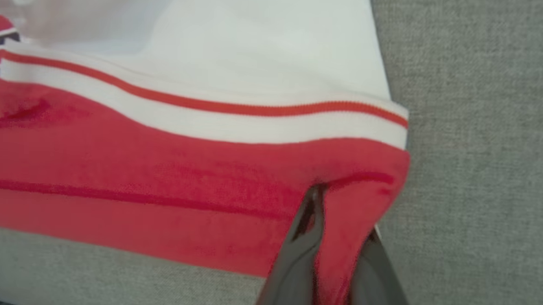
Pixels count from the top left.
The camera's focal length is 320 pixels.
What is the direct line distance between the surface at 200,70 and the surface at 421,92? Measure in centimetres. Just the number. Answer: 8.0
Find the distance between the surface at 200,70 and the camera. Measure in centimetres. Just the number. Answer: 12.5
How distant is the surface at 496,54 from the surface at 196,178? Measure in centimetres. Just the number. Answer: 11.5
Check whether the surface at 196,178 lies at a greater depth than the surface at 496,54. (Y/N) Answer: Y
